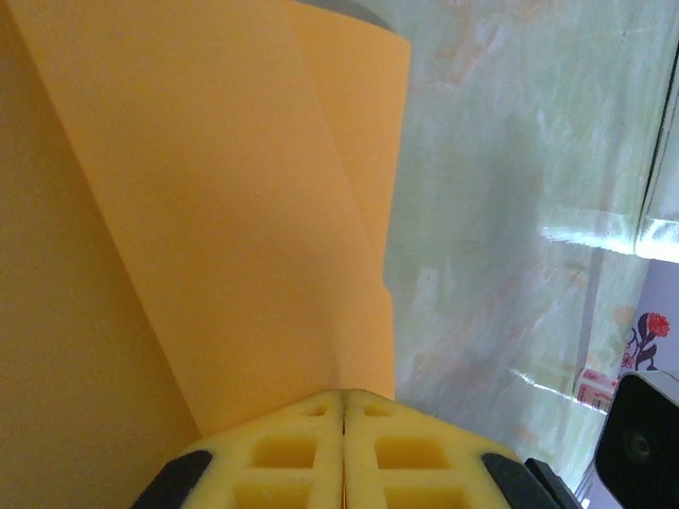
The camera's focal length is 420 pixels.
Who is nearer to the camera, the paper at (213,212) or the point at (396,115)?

paper at (213,212)

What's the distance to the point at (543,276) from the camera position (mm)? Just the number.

207

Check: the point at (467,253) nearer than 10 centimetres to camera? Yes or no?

no

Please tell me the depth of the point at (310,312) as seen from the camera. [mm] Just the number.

90

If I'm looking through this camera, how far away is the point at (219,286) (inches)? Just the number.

2.9

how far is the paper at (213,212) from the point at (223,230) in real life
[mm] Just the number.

4

